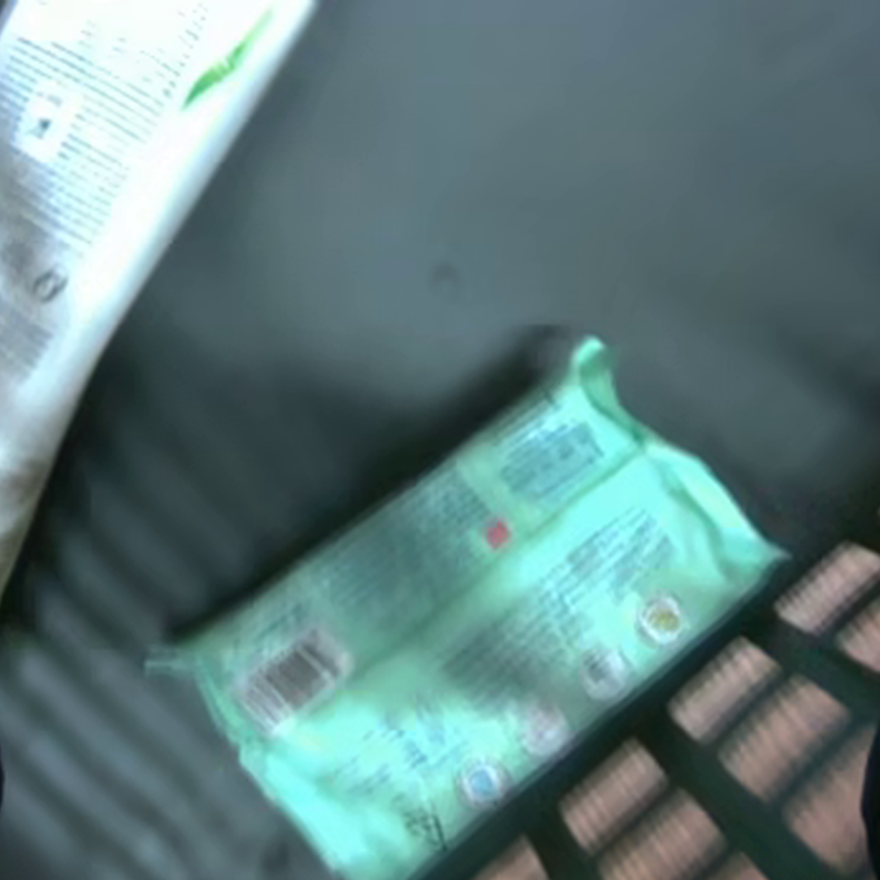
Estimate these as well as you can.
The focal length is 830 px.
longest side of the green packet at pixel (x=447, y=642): 13 cm
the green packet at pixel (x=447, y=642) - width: 7 cm
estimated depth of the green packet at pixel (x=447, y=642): 19 cm
